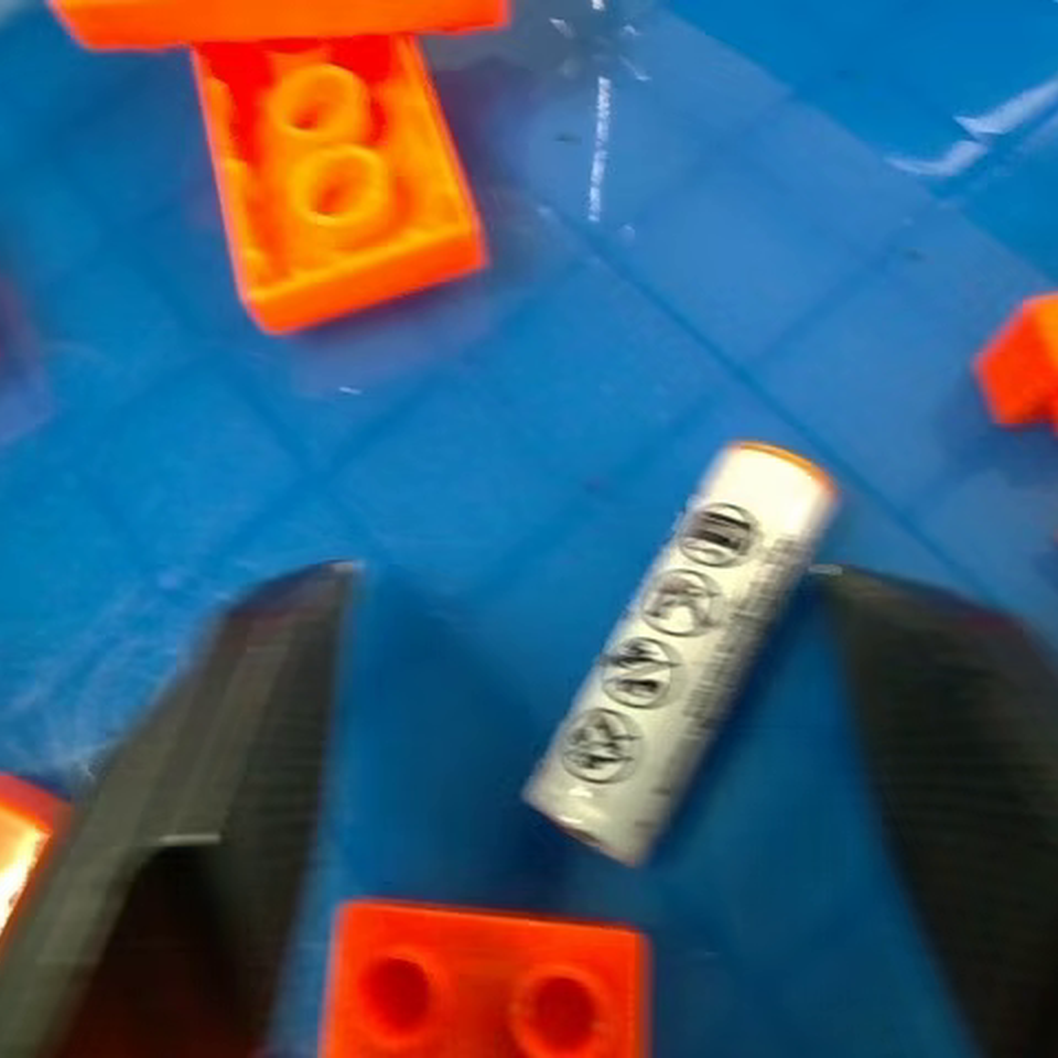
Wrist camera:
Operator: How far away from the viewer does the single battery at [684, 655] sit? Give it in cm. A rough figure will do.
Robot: 10 cm
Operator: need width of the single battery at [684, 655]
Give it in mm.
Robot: 14 mm
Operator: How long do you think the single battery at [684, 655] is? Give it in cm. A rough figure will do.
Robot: 5 cm
